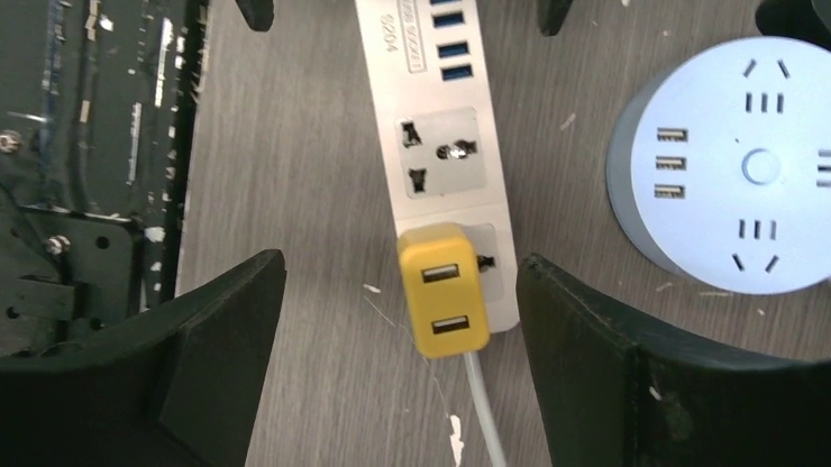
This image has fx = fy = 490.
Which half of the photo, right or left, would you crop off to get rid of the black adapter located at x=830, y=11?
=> right
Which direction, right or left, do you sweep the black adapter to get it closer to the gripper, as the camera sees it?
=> left
